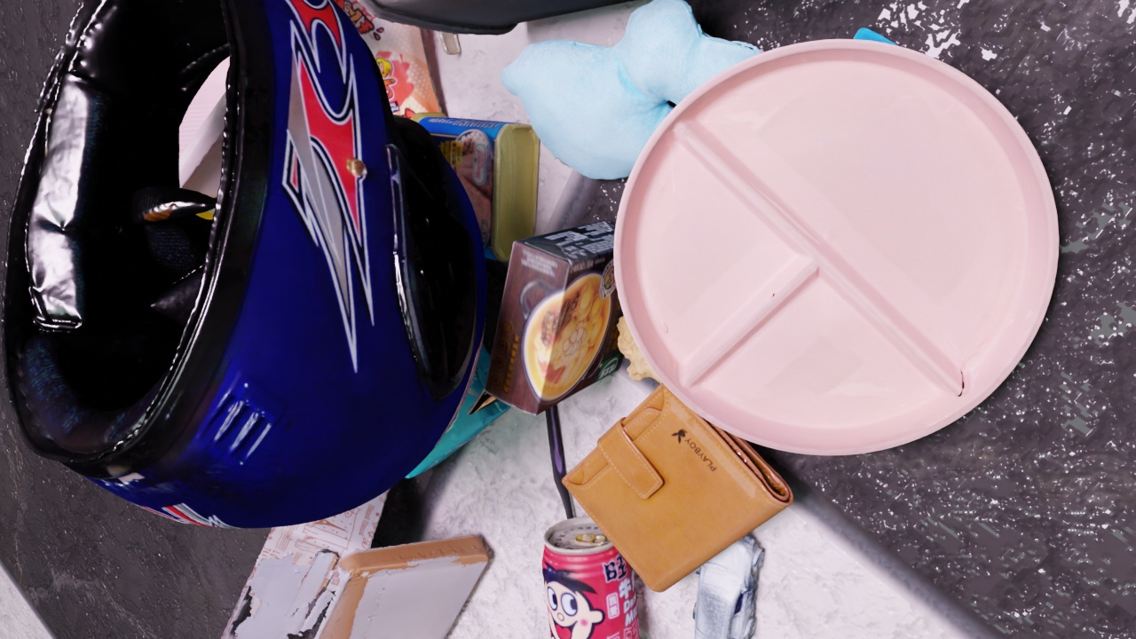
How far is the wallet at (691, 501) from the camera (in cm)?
53.4
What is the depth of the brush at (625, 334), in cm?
49.5
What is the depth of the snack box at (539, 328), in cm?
53.7
